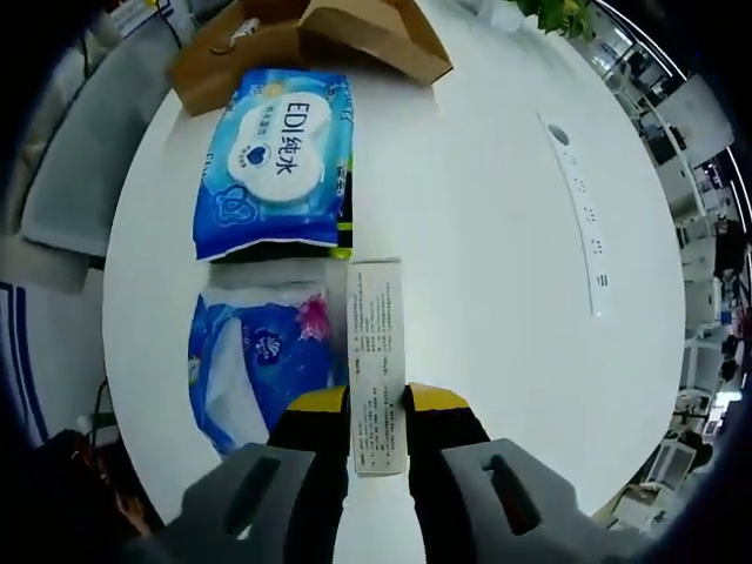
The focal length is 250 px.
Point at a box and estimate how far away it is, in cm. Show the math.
Pixel: (374, 288)
Opposite edges: (349, 369), (404, 367)
Span in the image = √((404 − 349)² + (369 − 367)²) = 55 px
Actual span ≈ 2.7 cm
Distance = focal length × actual span / span in the image = 250 × 2.7 / 55 = 12.3 cm
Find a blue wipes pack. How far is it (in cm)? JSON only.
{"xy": [275, 167], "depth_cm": 14.8}
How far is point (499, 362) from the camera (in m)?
0.181
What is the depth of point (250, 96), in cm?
15.5
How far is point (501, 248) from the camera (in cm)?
19.7
